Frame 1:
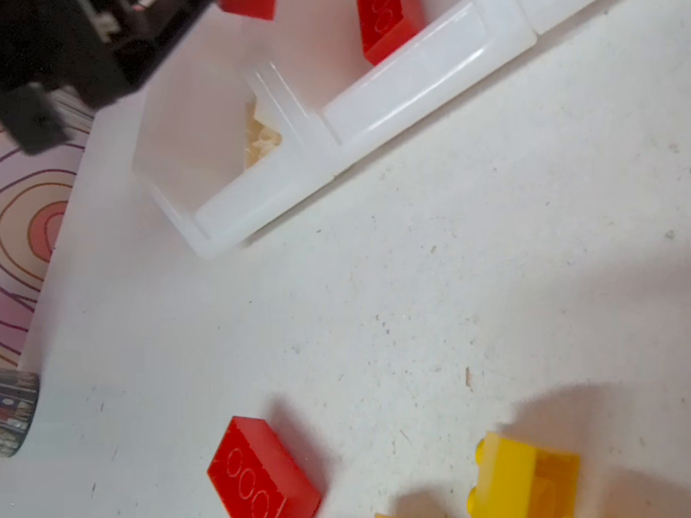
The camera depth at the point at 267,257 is 35 centimetres.
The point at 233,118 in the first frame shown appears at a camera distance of 39 centimetres.
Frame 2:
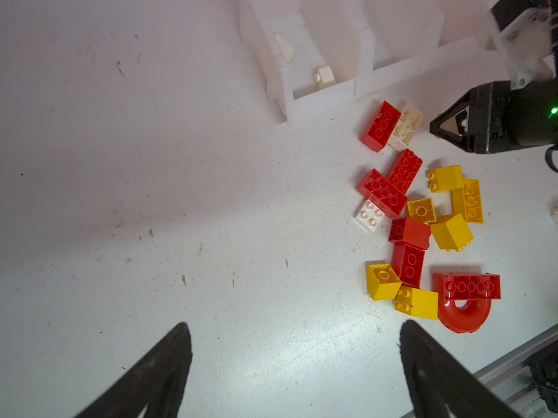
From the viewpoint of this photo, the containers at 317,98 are 30 centimetres away.
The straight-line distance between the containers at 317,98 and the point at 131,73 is 24 centimetres.
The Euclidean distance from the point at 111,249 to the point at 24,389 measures 14 centimetres.
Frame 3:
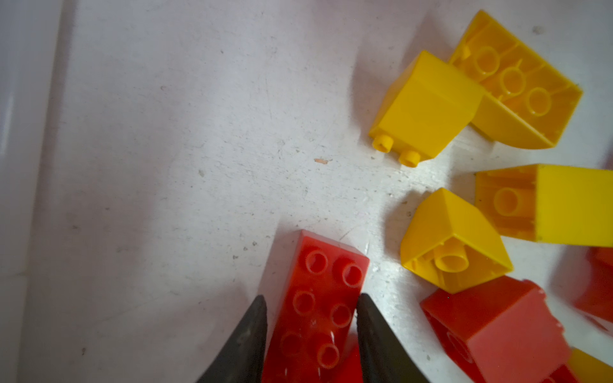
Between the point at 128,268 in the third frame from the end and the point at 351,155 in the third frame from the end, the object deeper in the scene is the point at 128,268 in the third frame from the end.
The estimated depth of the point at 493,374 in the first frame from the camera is 19 centimetres.
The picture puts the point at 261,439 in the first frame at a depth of 27 centimetres.
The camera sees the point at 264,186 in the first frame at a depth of 30 centimetres.
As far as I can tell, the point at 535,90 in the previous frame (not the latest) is 20 centimetres from the camera.
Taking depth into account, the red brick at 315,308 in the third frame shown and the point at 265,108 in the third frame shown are 9 centimetres apart.
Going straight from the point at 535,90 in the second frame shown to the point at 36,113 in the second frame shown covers 53 centimetres.
